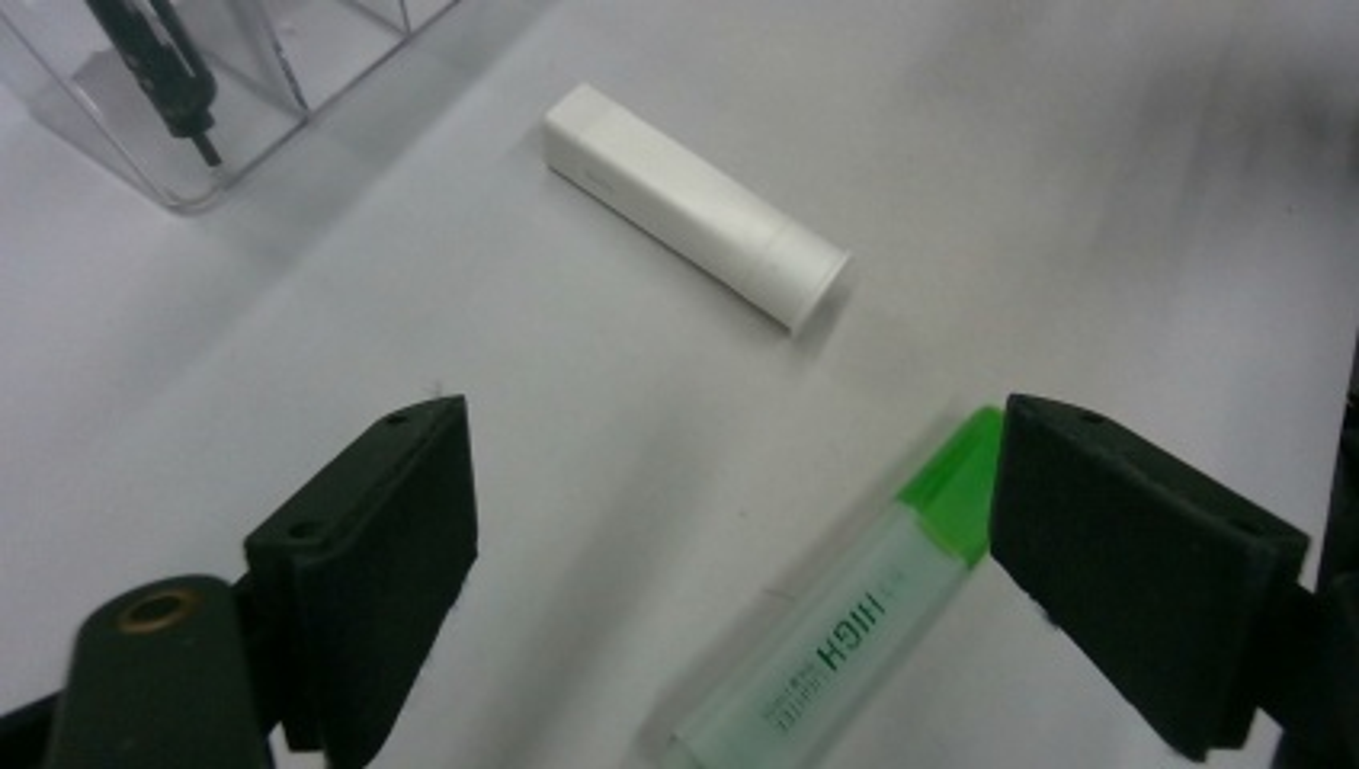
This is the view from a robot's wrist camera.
The physical width of the white capped tube at 690,200 comes out to 2.4 cm.
Lengthwise, the white capped tube at 690,200 comes in at around 8.8 cm.
Seen from the camera, the white capped tube at 690,200 lies at a depth of 18.0 cm.
The distance separating the white capped tube at 690,200 and the highlighter at 834,639 is roughly 11.2 cm.
The highlighter at 834,639 lies at roughly 15.1 cm from the camera.
